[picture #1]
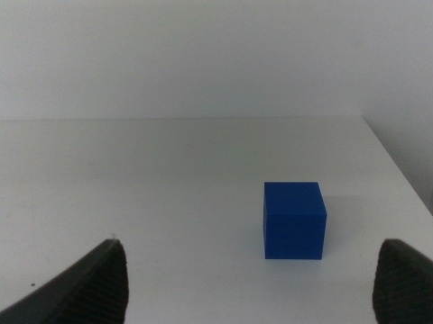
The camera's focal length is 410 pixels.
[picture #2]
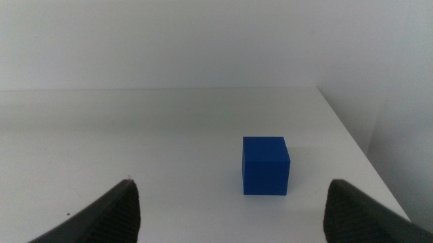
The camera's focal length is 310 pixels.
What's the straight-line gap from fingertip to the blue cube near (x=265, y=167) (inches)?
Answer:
8.7
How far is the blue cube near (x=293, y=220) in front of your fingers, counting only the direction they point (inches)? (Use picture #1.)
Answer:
7.7
